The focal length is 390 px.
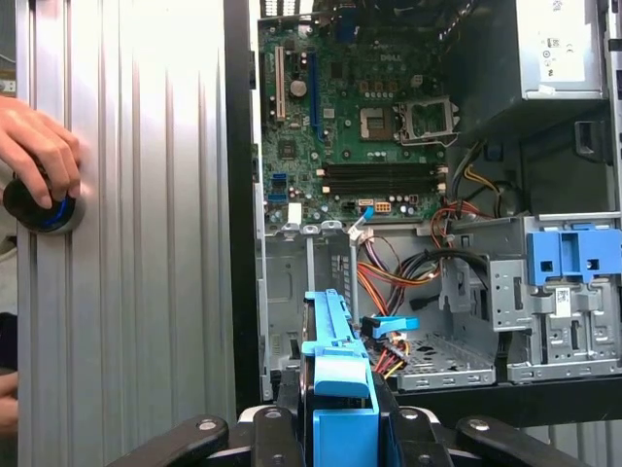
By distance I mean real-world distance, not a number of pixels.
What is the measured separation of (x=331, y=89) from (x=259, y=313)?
0.30 meters

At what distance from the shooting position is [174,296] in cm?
46.4

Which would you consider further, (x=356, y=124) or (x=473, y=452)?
(x=356, y=124)

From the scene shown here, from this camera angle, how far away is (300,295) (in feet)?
1.55

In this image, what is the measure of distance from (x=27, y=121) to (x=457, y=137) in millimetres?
475

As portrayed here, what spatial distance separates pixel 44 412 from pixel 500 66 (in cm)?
62.1

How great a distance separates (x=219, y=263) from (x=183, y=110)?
0.19 metres

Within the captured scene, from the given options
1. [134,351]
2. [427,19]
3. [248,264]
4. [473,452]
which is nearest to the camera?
[473,452]

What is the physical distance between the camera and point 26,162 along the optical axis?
381 millimetres

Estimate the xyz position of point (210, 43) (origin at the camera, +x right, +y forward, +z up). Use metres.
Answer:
(-0.126, 0.479, 0.245)

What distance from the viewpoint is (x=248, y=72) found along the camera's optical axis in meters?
0.30

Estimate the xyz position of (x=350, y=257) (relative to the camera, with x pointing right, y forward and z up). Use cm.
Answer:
(3.4, 33.4, -1.6)

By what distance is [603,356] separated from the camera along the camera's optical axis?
0.33 metres

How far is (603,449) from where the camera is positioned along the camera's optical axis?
0.50 meters

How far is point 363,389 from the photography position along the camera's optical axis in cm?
11.6

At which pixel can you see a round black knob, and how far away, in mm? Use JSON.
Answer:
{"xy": [41, 209], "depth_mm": 409}

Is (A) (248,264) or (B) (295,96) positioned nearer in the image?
(A) (248,264)

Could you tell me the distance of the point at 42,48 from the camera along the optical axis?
45.9 centimetres
